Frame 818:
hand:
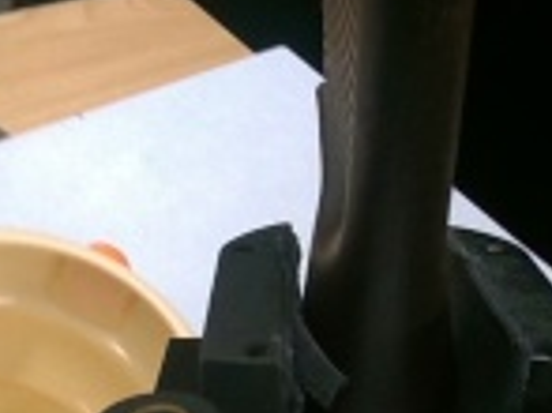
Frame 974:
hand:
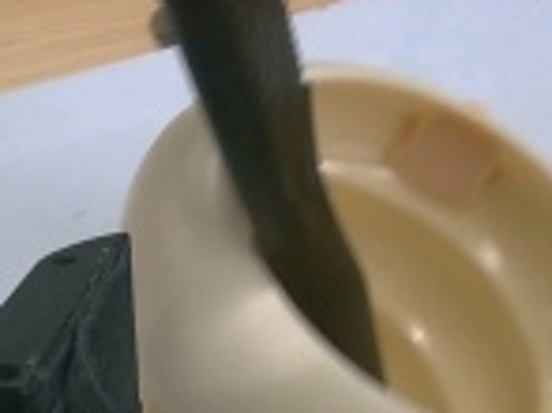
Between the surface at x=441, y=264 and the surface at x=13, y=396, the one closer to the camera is the surface at x=13, y=396.
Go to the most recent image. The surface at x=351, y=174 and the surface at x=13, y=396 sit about five inches from each other.
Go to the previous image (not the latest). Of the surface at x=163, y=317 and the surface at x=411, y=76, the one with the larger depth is the surface at x=163, y=317.
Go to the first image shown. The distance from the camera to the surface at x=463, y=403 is four inches.
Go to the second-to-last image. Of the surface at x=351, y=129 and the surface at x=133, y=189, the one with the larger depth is the surface at x=133, y=189.
